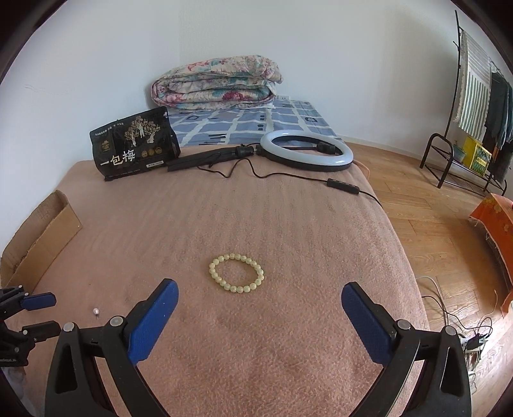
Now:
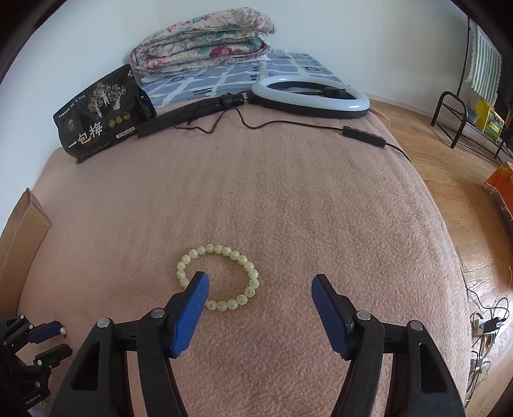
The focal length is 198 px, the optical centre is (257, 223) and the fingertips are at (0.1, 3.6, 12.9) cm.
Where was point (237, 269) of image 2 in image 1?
[250, 269]
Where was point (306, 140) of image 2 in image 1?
[299, 190]
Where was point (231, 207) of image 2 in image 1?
[245, 232]
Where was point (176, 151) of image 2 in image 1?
[202, 188]
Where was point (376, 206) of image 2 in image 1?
[343, 235]
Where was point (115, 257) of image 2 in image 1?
[157, 257]
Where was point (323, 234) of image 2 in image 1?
[305, 251]
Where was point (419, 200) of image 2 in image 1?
[380, 232]
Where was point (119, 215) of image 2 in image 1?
[158, 229]
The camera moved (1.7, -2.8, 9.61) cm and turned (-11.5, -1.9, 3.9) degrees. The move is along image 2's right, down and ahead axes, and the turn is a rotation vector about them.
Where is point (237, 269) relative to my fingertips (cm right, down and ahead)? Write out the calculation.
Same point in image 1: (250, 269)
Lens distortion: small
With the camera's turn undone = (250, 269) rotated by (11.5, 1.9, -3.9) degrees = (258, 229)
Parallax in y = 229 - 269 = -40 px
Pixels from centre = 229 - 223 = 6 px
Depth = (focal length × move down - pixels from centre × move ahead) / parallax = (198 × (-2.8) - 6 × 9.61) / (-40) = (-554.4 - 57.66) / (-40) = -612.06 / (-40) = 15.3 cm
Right of the camera ≈ -1.6 cm
Down from the camera ≈ 3.7 cm
From the fingertips = (right, down, depth) - fingertips = (-1.6, 3.7, 15.3) - (0.1, 3.6, 12.9) = (-1.7, 0.1, 2.4) cm
Between the fingers? no
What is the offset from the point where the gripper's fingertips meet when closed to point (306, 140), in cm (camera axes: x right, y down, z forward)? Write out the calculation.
Same point in image 1: (299, 190)
Lens distortion: small
With the camera's turn undone = (299, 190) rotated by (11.5, 1.9, -3.9) degrees = (305, 143)
Parallax in y = 143 - 140 = 3 px, too small to triangulate
Estimated depth ≈ 24.8 cm
Right of the camera ≈ 6.6 cm
Down from the camera ≈ -11.2 cm
From the fingertips = (right, down, depth) - fingertips = (6.6, -11.2, 24.8) - (0.1, 3.6, 12.9) = (6.5, -14.8, 11.9) cm
Between the fingers? no
